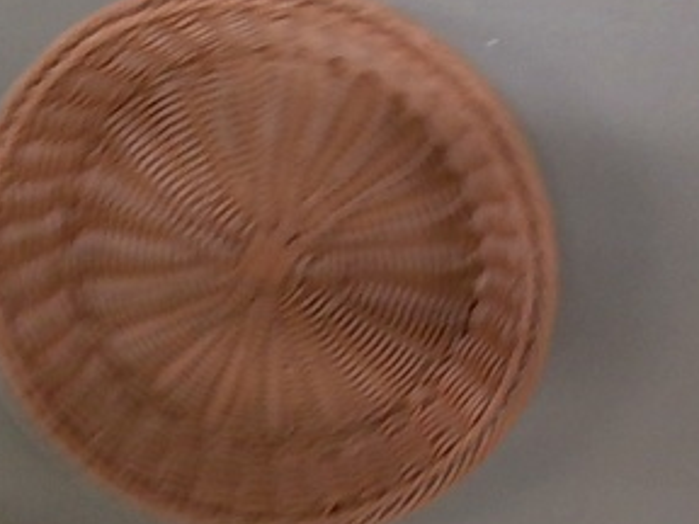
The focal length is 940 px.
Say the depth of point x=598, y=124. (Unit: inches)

19.1 in

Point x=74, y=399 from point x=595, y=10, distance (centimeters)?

34.2 cm

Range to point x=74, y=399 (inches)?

20.3 in

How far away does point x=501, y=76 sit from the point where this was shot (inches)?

19.1 in

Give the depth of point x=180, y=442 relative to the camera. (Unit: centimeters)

53.2 cm

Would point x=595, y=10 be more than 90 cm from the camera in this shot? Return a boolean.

false

